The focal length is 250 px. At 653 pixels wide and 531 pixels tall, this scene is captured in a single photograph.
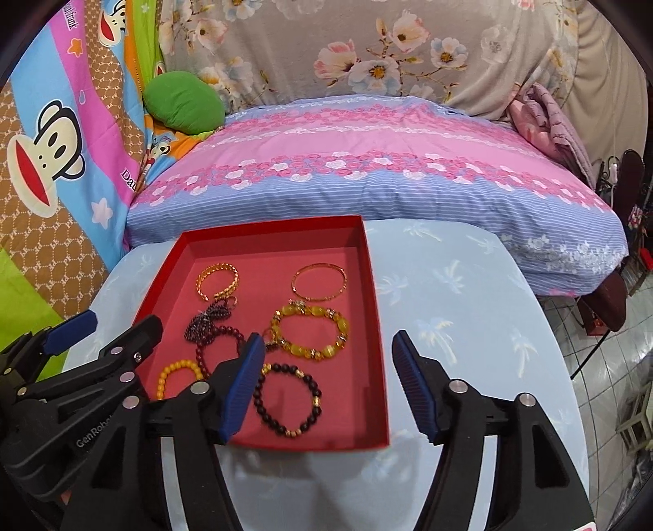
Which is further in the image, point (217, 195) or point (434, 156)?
point (434, 156)

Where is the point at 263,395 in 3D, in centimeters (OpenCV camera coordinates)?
(-5.6, 10.4, 19.7)

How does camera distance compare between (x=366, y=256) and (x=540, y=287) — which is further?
(x=540, y=287)

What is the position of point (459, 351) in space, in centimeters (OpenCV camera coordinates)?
(12.4, 7.2, 20.8)

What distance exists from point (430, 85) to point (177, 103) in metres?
0.98

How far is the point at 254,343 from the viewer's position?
4.09 inches

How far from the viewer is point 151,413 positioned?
0.06m

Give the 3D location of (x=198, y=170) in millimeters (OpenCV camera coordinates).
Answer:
(-296, -239, 487)

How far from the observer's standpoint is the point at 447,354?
208 mm

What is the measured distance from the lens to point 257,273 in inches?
11.79

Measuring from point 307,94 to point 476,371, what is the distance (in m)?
1.12

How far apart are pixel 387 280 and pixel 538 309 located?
0.647 feet

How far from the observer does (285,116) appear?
745 millimetres

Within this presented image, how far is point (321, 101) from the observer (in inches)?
33.98

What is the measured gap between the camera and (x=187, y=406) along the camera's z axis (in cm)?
6.2

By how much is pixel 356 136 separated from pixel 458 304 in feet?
1.59

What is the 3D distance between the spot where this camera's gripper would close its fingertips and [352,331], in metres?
0.11

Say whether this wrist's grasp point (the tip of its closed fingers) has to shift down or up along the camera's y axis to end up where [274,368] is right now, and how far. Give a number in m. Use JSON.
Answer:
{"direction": "down", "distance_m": 0.046}

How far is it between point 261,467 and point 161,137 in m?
0.87

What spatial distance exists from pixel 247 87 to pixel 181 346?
42.09 inches

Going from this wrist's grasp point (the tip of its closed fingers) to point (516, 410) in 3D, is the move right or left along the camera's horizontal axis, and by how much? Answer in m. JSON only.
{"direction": "right", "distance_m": 0.061}

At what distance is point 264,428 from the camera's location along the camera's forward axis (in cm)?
17.5

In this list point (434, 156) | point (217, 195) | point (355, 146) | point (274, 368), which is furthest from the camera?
point (355, 146)

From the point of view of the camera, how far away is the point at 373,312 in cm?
20.9

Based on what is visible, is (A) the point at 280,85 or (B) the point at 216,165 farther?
(A) the point at 280,85

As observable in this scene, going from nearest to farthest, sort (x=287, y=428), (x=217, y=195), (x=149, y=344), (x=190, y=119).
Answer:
(x=149, y=344) < (x=287, y=428) < (x=217, y=195) < (x=190, y=119)

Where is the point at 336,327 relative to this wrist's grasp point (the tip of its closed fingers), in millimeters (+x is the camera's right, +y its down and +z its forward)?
(7, 14, 111)
